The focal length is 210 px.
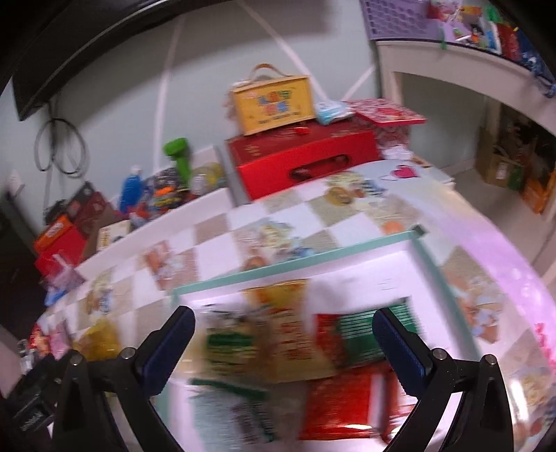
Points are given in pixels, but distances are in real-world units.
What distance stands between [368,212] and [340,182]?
0.09 m

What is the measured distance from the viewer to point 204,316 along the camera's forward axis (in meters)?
0.19

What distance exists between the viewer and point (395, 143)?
513 mm

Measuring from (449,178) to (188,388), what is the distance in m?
0.70

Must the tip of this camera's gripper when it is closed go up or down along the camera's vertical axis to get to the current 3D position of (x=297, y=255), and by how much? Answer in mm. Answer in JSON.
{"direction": "up", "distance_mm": 24}

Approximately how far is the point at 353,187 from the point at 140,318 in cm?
38.5

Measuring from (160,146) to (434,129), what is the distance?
1204 millimetres

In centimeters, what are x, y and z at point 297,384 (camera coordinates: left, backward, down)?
(-1.3, -15.4, 11.8)

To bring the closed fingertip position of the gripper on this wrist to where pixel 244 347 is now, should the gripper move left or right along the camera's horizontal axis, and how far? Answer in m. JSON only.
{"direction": "left", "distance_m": 0.028}

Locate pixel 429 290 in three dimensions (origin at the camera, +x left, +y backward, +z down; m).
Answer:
(-0.157, -0.184, 0.047)

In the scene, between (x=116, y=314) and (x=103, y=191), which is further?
(x=103, y=191)

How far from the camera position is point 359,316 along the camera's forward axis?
15.6 cm

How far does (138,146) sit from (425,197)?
71.5 cm

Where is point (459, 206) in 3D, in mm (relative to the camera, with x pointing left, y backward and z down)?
(-287, -251, -62)

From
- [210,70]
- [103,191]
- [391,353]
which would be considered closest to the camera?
[391,353]

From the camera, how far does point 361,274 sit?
222 mm

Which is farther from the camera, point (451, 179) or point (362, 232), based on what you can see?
point (451, 179)

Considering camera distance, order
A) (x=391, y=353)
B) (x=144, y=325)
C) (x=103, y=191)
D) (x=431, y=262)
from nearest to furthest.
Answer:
(x=391, y=353) → (x=431, y=262) → (x=144, y=325) → (x=103, y=191)

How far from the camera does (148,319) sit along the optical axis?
9.55 inches

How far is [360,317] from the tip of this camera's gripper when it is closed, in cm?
7.0

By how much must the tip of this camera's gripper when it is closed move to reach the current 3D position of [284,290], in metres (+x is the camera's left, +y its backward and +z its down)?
(-0.001, -0.065, 0.005)

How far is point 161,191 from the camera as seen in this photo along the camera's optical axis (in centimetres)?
49.5

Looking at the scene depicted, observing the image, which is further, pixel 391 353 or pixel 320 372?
pixel 320 372

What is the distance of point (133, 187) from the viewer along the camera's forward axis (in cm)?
48.0

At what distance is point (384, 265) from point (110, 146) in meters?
0.73

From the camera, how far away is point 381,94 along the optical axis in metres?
0.58

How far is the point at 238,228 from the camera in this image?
31.7cm
